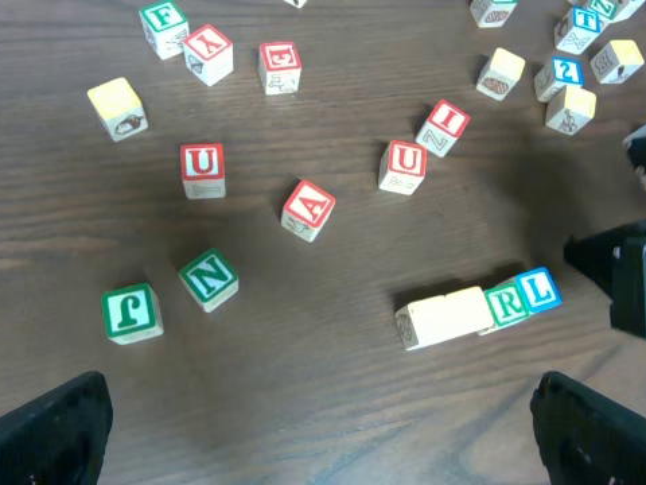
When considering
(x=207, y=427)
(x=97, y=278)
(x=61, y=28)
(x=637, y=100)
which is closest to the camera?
(x=207, y=427)

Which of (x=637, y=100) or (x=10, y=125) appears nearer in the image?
(x=10, y=125)

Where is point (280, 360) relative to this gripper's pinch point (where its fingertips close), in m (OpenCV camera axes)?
(-0.028, 0.048, 0.210)

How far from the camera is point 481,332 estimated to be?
1.103 feet

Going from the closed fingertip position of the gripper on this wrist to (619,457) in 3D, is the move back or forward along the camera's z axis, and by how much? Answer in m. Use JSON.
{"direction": "back", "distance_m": 0.023}

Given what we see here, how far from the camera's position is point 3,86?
0.342 m

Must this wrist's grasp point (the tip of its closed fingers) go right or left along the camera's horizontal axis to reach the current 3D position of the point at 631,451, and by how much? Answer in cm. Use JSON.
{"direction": "right", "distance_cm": 5.1}

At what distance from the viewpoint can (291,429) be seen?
290mm

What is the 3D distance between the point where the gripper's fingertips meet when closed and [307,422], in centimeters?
21.6

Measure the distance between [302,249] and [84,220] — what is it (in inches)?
6.35

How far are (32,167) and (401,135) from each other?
0.299 meters

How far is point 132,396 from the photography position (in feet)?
0.918

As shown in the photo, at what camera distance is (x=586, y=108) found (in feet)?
1.335

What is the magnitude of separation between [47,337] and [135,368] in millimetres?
61

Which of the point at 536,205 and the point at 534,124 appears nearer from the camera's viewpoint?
the point at 536,205

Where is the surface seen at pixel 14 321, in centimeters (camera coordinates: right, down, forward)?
(-20.4, 5.2, 28.3)

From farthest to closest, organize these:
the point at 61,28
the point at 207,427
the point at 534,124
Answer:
the point at 534,124
the point at 61,28
the point at 207,427

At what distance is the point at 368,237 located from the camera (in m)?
0.350

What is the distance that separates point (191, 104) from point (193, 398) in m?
0.234

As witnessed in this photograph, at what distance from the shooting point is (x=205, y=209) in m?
0.335

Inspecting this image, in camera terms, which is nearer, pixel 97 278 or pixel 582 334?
pixel 97 278

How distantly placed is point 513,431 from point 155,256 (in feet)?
0.949

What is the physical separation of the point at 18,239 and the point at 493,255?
0.362 meters

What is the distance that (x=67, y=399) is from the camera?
0.263ft

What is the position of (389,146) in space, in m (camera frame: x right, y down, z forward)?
(0.054, -0.078, 0.354)

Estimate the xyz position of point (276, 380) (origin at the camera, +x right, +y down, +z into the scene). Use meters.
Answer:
(-0.032, 0.095, 0.299)

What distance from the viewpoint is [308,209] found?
1.033 feet
